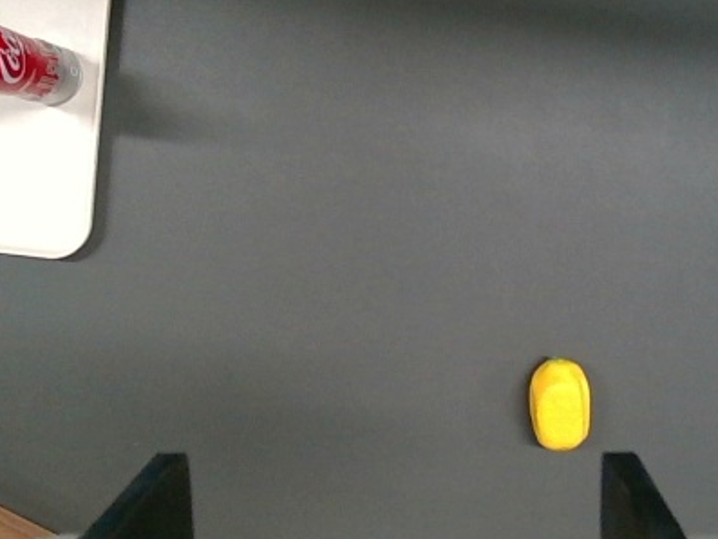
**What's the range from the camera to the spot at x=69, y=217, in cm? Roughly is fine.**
It's about 65 cm away.

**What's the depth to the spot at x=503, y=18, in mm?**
Maybe 590 mm.

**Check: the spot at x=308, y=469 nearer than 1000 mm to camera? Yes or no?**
Yes

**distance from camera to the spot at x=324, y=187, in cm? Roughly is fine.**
The camera is 62 cm from the spot at x=324, y=187.

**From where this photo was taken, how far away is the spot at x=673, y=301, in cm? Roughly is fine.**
The spot at x=673, y=301 sits about 61 cm away.

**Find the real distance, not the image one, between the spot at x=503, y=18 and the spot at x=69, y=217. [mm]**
423 mm

